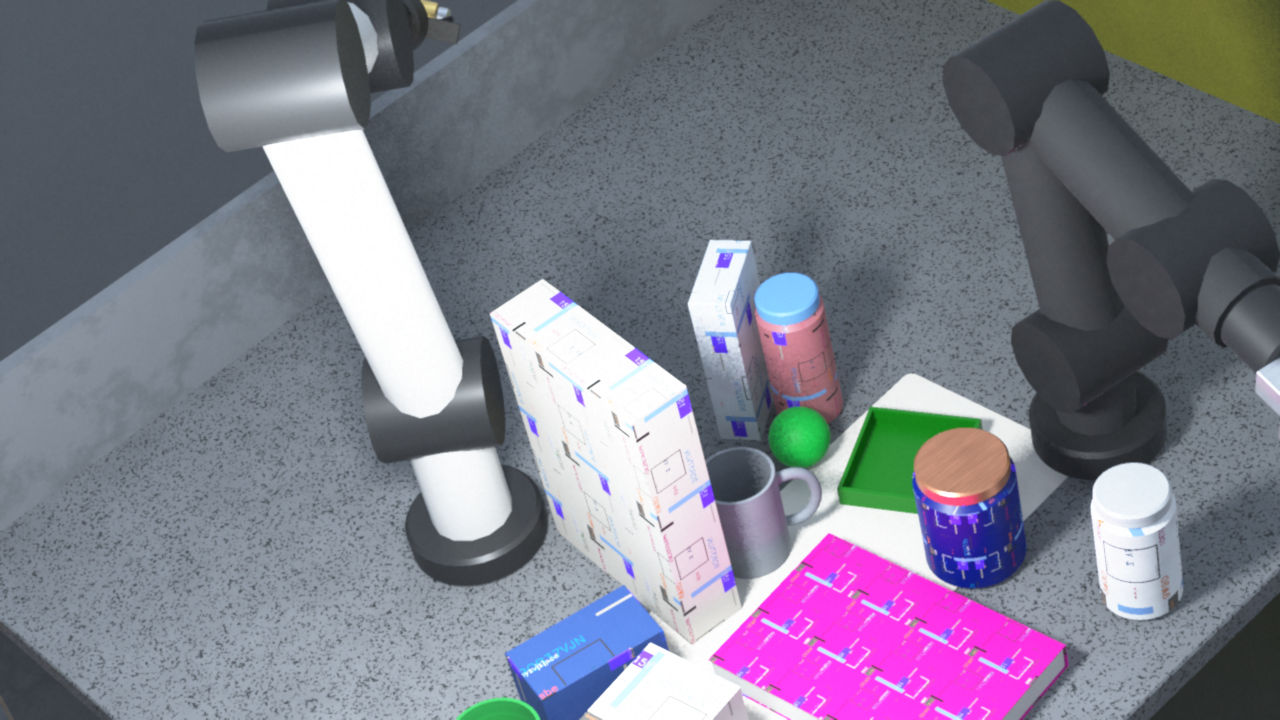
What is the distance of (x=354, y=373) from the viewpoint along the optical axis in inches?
105.86

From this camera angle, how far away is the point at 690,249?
272.8cm

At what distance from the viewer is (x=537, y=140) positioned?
2910mm

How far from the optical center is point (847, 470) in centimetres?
243.0

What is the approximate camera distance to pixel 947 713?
2.197 metres

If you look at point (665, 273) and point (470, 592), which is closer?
point (470, 592)

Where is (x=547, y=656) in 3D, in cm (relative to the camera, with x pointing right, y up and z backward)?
(-7.8, -25.0, -226.4)

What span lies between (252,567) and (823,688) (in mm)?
590

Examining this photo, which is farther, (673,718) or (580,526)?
(580,526)

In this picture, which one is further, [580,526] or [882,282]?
[882,282]

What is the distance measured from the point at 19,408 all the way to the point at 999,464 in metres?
0.951

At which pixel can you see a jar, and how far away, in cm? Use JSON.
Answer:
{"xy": [797, 345], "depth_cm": 242.6}

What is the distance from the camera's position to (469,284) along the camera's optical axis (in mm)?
2755

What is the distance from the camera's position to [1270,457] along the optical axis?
7.776 ft

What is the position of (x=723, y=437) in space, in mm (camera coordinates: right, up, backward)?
(78, -73, -2517)

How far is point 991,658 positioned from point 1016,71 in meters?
0.485

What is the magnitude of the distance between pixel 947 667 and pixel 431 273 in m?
0.801

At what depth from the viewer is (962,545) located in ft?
7.486
